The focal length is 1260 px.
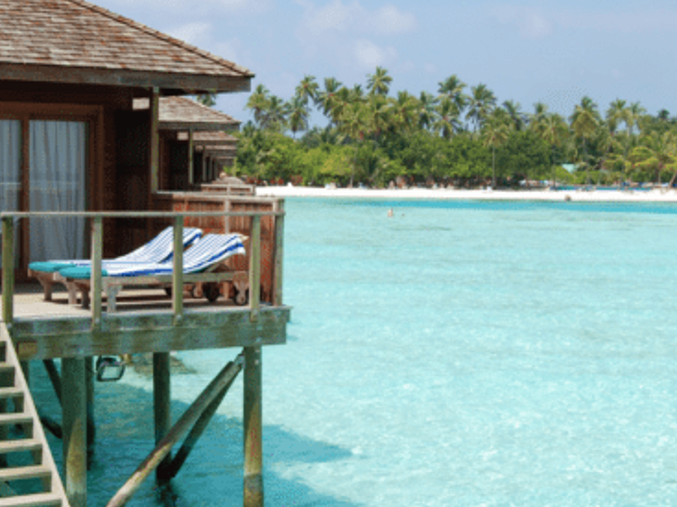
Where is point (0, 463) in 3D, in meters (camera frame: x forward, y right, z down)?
(13.93, -3.76, 2.34)

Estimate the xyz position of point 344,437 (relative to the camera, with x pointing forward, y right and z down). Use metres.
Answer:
(17.37, 0.08, 2.55)

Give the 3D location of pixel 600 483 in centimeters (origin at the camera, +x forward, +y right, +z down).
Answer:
(1522, 316, 279)

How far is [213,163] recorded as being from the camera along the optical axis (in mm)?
47732

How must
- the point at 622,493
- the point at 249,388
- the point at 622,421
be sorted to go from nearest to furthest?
the point at 249,388 → the point at 622,493 → the point at 622,421

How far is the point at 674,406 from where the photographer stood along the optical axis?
66.5ft

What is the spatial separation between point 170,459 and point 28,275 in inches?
107

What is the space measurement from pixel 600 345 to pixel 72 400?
58.8ft

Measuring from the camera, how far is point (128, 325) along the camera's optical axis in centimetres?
1076

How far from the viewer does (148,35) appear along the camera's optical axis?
43.0 ft

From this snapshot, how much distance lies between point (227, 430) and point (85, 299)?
634cm

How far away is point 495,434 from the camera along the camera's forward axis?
17.9 metres

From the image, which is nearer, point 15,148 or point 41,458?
point 41,458

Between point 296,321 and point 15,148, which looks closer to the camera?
point 15,148

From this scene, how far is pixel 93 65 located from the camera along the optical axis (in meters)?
11.9

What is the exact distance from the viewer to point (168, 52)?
499 inches

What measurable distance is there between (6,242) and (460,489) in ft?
22.5

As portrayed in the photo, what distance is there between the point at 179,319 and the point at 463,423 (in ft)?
27.9

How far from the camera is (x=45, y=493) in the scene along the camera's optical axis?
965 cm

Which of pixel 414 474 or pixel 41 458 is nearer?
pixel 41 458

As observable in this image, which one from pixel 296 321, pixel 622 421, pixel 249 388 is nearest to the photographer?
pixel 249 388

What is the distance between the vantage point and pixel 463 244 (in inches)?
2379

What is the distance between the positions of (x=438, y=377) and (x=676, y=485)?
7.65m
